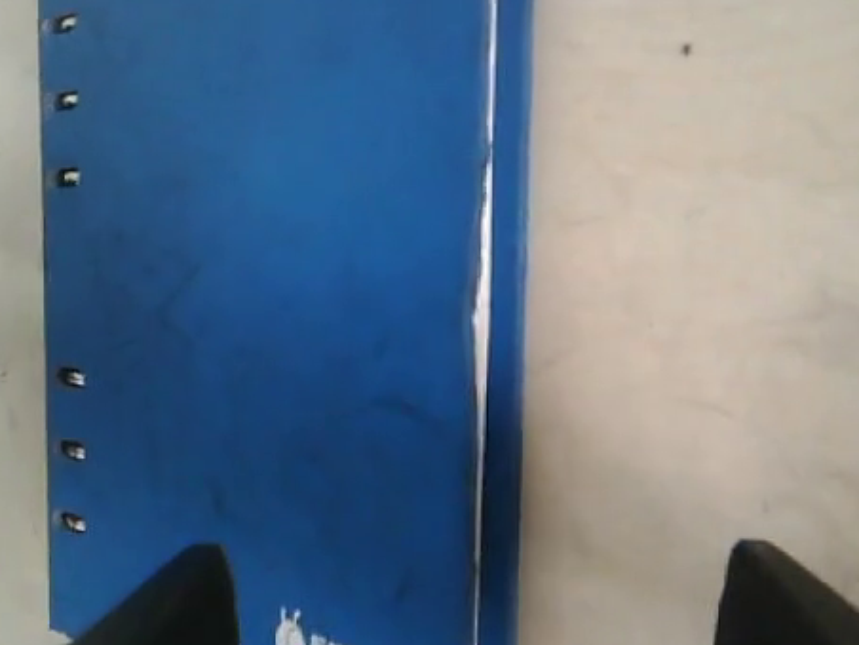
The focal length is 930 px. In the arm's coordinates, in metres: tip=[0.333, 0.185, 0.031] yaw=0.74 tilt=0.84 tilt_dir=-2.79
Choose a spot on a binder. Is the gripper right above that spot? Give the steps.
Binder: pixel (278, 360)
Spot straight below the gripper: (636, 557)
Error right in the image ≈ -0.078 m
Error up in the image ≈ 0.026 m
Image right, in the arm's axes = (cos(yaw), sin(yaw)) = (cos(0.74), sin(0.74)) = (0.738, 0.674)
Image up, in the arm's axes = (-sin(yaw), cos(yaw)) = (-0.674, 0.738)
Move = error right * image right + error up * image up = -0.078 * (0.738, 0.674) + 0.026 * (-0.674, 0.738) = (-0.075, -0.033) m
Target = tip + move = (0.333, 0.185) + (-0.075, -0.033) = (0.258, 0.152) m
Distance to move = sqrt((-0.075)^2 + (-0.033)^2) = 0.082 m
Lined up (within 0.02 m)? 0.082 >= 0.02, so no
